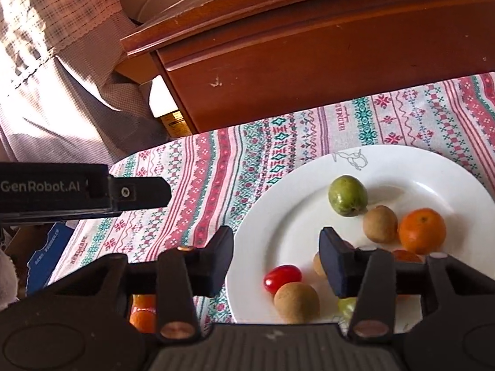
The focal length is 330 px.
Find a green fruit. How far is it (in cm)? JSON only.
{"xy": [348, 193], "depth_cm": 23.7}
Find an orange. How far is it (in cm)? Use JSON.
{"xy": [421, 229], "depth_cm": 19.2}
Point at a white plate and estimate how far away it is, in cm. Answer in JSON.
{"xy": [282, 227], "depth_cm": 26.4}
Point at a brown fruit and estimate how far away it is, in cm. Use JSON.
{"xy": [296, 300], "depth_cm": 18.7}
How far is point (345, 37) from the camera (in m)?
0.321
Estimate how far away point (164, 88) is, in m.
0.549
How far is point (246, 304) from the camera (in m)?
0.211
